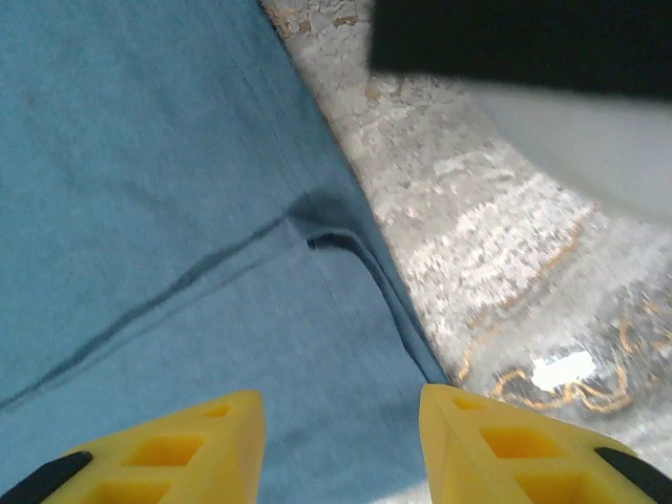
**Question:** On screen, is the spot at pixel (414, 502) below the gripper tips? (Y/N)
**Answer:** Y

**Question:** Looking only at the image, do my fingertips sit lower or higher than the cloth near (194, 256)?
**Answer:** lower

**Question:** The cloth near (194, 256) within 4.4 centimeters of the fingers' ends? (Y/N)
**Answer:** N

